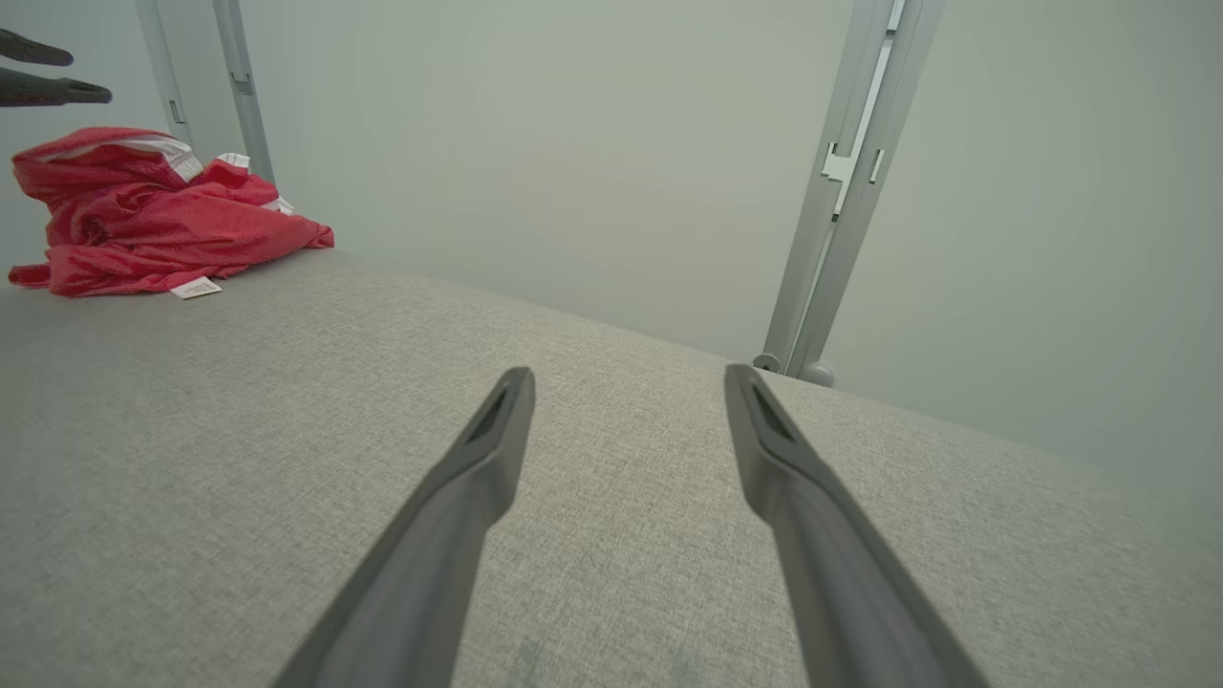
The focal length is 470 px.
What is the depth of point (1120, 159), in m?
0.413
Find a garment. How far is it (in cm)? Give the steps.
Pixel: (163, 221)
Edge pixels: (171, 137), (171, 288)
Size in the image = 288 - 137 = 151 px
Physical size ~ 11.9 cm
Depth = focal length * physical size / size in the image = 470 * 11.9 / 151 = 37.0 cm
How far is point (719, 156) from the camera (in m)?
0.557
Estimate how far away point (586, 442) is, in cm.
23.9
